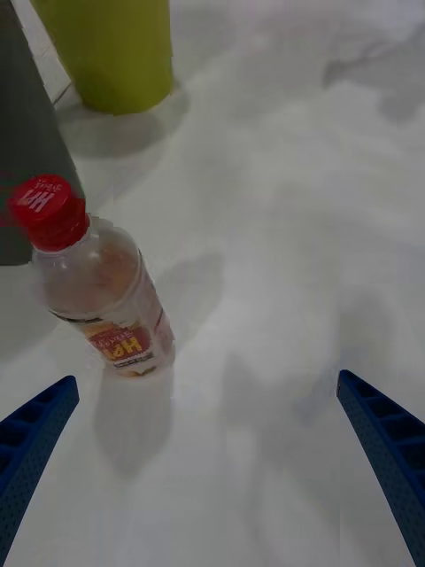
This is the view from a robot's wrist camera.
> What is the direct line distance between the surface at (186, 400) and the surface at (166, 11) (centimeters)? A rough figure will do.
~51 cm
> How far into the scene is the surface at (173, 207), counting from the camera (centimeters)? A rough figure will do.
~43 cm
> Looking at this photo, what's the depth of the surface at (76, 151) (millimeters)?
~496 mm
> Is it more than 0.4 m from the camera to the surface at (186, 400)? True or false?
false
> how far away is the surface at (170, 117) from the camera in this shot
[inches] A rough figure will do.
~21 in
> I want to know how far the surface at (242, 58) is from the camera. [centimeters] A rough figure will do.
~59 cm
